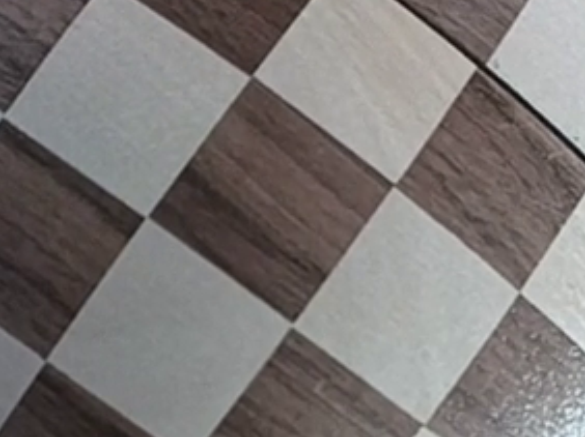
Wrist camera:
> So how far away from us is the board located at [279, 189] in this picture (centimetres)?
12.1 cm.
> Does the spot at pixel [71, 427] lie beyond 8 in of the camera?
No.
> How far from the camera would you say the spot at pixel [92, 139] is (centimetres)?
11.6 cm.
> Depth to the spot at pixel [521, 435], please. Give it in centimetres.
12.7 cm.
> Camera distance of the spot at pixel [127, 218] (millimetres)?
117 mm.
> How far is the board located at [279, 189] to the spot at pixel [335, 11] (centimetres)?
3.3 cm.
